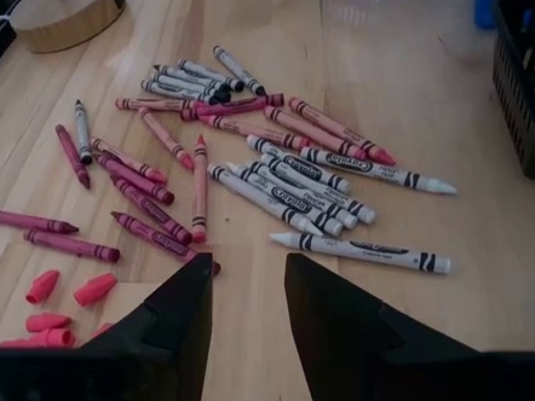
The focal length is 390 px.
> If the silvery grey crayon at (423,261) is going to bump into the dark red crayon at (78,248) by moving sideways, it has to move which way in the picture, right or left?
left
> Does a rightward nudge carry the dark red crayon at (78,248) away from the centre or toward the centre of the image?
toward the centre
